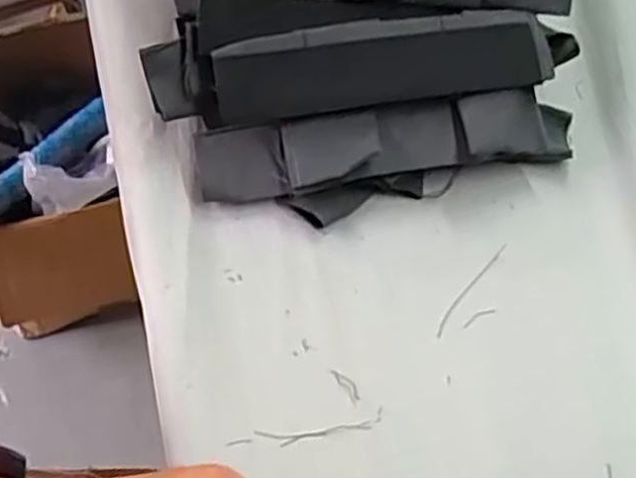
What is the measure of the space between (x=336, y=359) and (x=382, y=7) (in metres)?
0.207

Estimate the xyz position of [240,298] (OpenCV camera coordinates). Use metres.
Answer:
(-0.040, 0.031, 0.408)

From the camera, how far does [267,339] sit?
39.3cm

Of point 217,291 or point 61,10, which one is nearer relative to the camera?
point 217,291

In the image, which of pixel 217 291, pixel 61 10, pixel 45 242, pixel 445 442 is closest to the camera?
pixel 445 442

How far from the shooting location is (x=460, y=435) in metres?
0.369

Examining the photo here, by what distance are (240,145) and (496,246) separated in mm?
154

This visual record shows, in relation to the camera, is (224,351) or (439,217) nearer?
(224,351)

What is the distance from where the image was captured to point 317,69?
16.96 inches

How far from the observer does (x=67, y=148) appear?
106.2cm

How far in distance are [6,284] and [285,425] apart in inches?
32.51

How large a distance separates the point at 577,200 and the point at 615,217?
0.075 feet

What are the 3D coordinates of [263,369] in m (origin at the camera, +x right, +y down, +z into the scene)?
(-0.027, 0.064, 0.384)

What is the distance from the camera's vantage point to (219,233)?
43.0cm

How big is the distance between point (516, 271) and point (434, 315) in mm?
55

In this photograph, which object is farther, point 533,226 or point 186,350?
point 533,226

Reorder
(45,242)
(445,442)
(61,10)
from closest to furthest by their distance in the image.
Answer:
(445,442) → (45,242) → (61,10)

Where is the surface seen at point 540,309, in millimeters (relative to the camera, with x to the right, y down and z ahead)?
(118, 37, 408)

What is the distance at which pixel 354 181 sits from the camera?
437 mm

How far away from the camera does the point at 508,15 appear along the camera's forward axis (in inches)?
17.90

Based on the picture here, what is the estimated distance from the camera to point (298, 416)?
37.0 centimetres

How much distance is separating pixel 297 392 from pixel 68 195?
0.700 metres

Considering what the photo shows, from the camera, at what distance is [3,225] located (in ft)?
3.258
